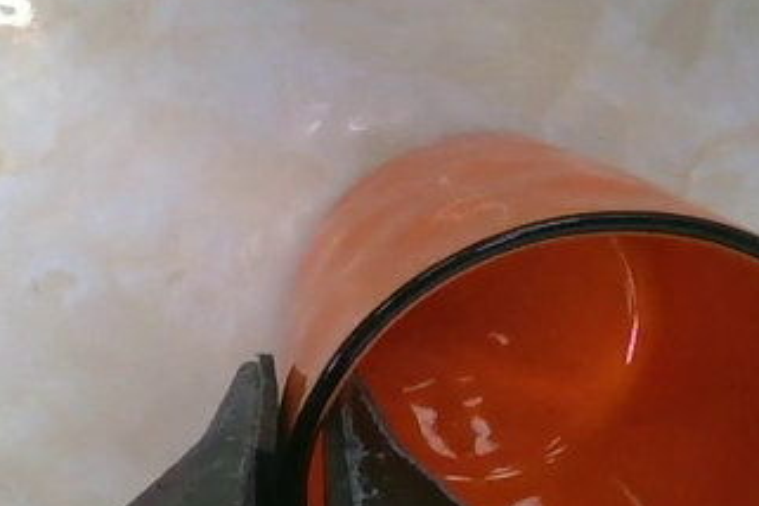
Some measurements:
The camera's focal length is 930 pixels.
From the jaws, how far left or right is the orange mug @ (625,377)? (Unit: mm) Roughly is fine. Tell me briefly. 64 millimeters to the right, more or less.
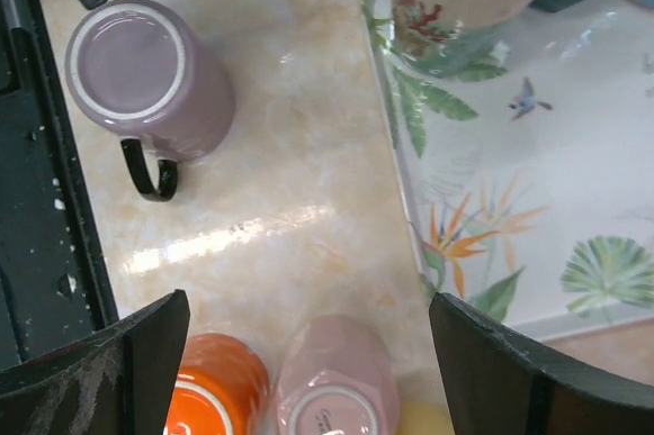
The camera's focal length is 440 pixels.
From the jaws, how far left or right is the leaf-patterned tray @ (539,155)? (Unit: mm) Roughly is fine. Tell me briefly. 170 millimeters to the right, more or less.
